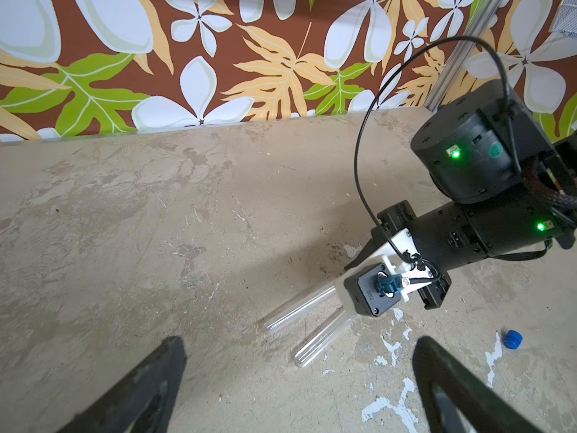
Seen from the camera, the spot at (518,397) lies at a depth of 27.2 cm.
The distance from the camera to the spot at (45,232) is 29.6 cm.
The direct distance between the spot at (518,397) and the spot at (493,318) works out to 8.9 cm.
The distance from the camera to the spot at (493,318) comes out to 33.0 cm.
